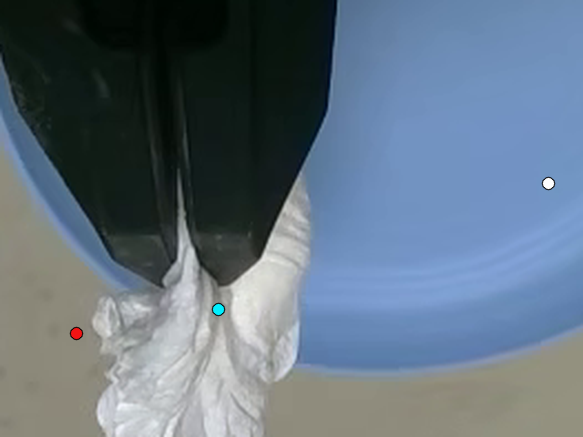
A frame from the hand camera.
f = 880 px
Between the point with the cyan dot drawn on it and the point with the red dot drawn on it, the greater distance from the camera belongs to the point with the red dot drawn on it.
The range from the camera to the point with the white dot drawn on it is 235 mm.
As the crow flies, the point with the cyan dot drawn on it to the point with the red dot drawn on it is 167 mm.
